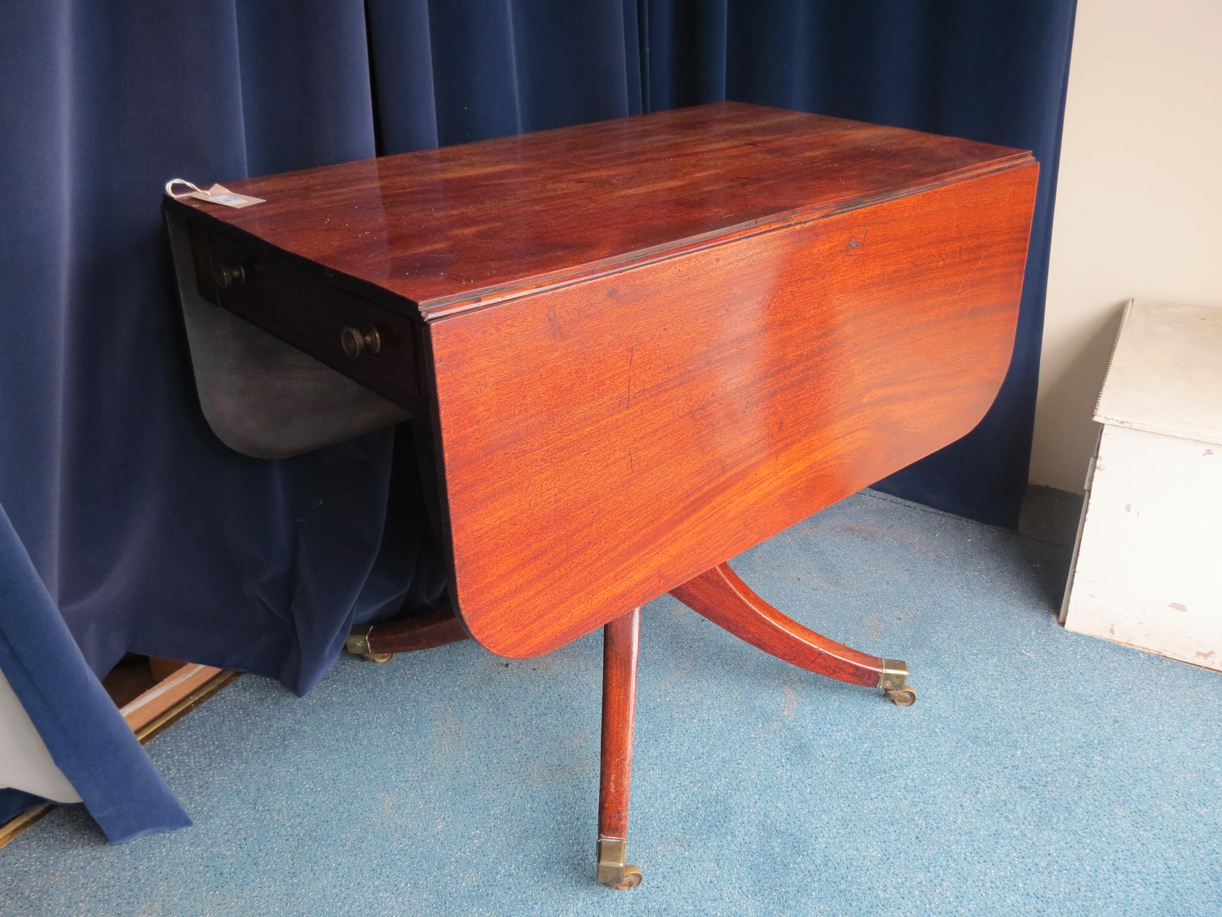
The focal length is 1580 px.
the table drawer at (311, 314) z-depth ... 1.58 m
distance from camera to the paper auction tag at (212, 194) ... 1.72 m
